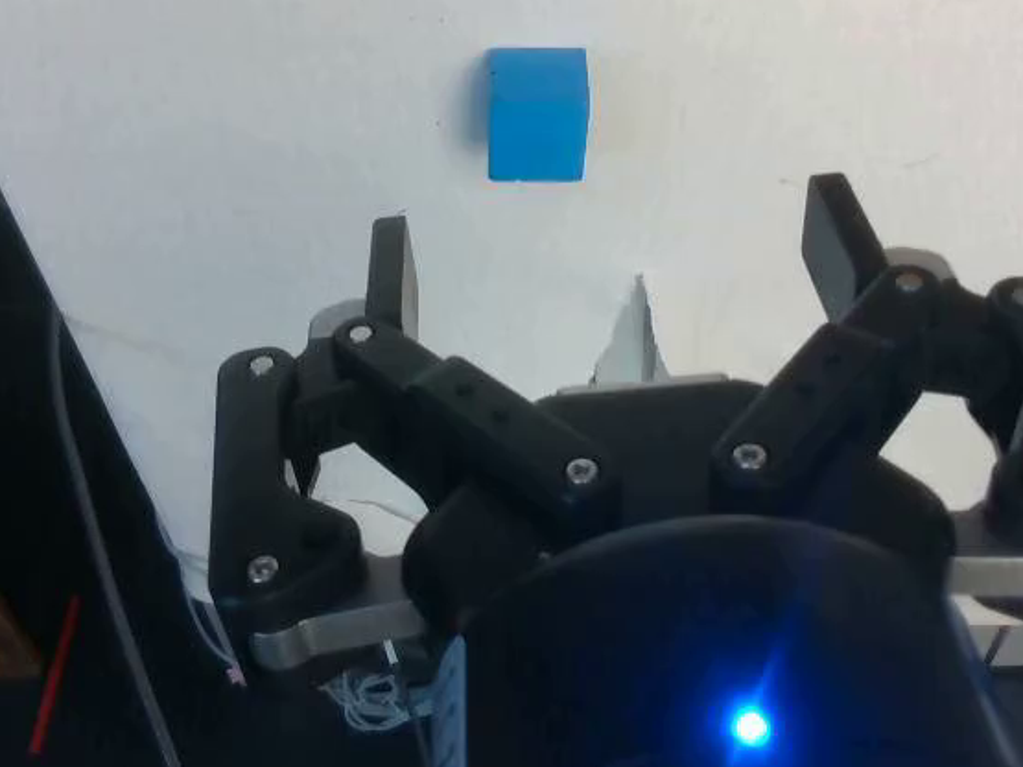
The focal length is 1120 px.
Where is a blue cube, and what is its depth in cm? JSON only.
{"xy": [539, 94], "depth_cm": 55.6}
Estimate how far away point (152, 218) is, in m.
0.671
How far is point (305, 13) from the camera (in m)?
0.573
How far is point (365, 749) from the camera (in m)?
1.091
